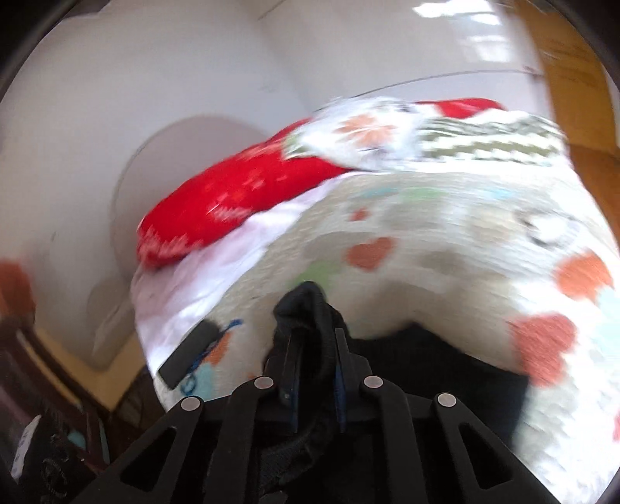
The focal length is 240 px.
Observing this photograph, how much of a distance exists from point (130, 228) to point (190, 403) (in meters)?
1.575

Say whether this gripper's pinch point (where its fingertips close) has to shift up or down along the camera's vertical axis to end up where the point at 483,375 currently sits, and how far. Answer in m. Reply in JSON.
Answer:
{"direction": "down", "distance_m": 0.054}

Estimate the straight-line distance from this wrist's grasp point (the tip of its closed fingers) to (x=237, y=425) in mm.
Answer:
76

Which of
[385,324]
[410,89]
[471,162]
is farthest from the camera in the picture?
[410,89]

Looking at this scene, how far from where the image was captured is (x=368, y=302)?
31.8 centimetres

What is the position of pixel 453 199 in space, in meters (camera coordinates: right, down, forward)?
(0.272, -0.145, 0.383)

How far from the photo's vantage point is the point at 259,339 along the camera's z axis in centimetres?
36.1

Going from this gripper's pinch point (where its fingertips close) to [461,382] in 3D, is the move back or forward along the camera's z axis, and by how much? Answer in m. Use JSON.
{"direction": "forward", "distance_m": 0.041}

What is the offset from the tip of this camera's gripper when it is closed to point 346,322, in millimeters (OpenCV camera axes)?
(45, 26, 181)

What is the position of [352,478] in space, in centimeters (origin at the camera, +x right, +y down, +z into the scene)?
(3.5, 17.6, 15.0)

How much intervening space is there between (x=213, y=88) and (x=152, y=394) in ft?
6.660

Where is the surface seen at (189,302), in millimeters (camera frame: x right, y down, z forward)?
(-329, 74, 582)

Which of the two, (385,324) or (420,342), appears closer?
(420,342)

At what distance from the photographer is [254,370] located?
316 millimetres

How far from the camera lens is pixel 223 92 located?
1.397 meters

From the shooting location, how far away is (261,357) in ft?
1.083

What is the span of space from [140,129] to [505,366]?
1882 millimetres

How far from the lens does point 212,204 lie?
2.460 ft

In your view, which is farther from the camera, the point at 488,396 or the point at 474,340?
the point at 474,340

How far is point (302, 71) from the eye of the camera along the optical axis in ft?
5.635

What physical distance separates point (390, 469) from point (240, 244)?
73.1 centimetres

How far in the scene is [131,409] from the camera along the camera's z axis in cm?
69.6

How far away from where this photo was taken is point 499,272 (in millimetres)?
236

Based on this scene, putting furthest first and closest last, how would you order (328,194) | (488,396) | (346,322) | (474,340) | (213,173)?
(213,173) → (328,194) → (346,322) → (474,340) → (488,396)

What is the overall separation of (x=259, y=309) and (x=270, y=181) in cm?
48.8

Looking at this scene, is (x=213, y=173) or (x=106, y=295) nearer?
(x=213, y=173)

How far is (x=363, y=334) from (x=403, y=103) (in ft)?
2.680
